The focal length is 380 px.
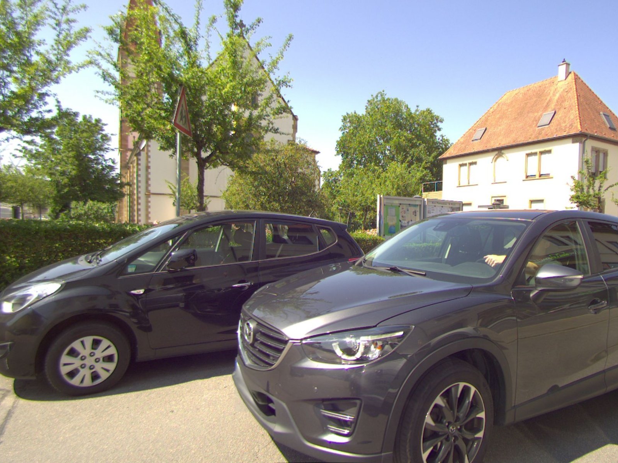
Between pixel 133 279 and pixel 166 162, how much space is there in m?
34.3

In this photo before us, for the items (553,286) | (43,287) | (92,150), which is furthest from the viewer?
(92,150)

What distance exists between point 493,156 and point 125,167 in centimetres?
4130

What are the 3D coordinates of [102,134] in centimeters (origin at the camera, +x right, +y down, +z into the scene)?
(-2055, -932, 3861)

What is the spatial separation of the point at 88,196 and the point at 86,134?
574 centimetres

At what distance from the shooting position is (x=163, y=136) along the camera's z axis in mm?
7003

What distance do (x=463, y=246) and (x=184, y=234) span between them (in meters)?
3.07

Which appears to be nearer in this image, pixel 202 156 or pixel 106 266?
pixel 106 266

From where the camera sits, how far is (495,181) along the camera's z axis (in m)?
30.8

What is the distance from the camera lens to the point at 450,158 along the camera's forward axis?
34859mm

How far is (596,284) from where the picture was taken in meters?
2.65

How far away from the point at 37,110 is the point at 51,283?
4392 mm

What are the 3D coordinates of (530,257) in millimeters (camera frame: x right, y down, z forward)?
(1706, 192, 2871)

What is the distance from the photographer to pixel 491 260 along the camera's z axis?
157 inches

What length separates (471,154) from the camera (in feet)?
108

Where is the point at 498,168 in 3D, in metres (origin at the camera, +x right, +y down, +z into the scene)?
(15.57, -4.95, 30.72)

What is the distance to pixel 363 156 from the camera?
2069 inches

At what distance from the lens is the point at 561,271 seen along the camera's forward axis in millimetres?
2527

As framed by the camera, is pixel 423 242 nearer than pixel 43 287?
No

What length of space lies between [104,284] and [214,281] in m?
0.99

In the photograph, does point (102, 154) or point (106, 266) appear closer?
point (106, 266)

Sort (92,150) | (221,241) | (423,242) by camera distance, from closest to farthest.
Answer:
(423,242) < (221,241) < (92,150)

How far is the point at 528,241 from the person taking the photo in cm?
485
